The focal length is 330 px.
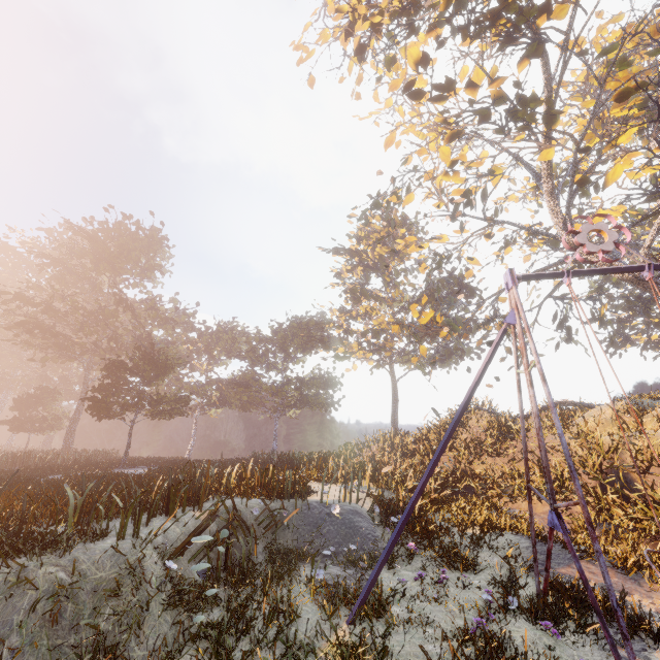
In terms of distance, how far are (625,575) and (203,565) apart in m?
9.18

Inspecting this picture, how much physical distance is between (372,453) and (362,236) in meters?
29.9

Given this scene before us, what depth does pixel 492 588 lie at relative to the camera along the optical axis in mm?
6707

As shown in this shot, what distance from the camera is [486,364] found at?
20.8ft

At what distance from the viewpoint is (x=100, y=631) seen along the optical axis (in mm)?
4766

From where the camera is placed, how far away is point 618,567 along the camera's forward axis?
7.70 metres

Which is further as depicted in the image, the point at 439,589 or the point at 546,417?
the point at 546,417

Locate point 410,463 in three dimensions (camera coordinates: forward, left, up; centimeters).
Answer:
(1772, -435, -717)

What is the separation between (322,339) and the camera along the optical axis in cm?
3991

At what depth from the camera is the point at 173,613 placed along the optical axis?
525cm

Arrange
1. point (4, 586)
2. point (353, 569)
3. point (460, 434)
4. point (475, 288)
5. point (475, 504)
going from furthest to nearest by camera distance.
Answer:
point (475, 288)
point (460, 434)
point (475, 504)
point (353, 569)
point (4, 586)

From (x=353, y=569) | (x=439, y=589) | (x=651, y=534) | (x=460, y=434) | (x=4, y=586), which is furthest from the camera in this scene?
(x=460, y=434)

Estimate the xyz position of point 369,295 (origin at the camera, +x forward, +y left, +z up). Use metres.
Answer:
(35.84, -4.31, 3.75)

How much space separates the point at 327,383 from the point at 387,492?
30.4 metres

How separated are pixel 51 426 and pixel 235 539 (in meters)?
41.3

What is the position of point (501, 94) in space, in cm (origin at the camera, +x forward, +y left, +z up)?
(1577, -820, 1126)

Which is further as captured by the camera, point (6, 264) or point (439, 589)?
point (6, 264)

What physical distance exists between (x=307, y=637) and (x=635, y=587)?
24.3ft

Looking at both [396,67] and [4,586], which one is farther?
[396,67]

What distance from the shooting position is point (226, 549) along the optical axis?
25.9 feet

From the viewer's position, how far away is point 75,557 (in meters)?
5.45

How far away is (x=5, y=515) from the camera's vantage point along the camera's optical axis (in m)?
7.08

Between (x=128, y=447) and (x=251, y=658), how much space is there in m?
23.4
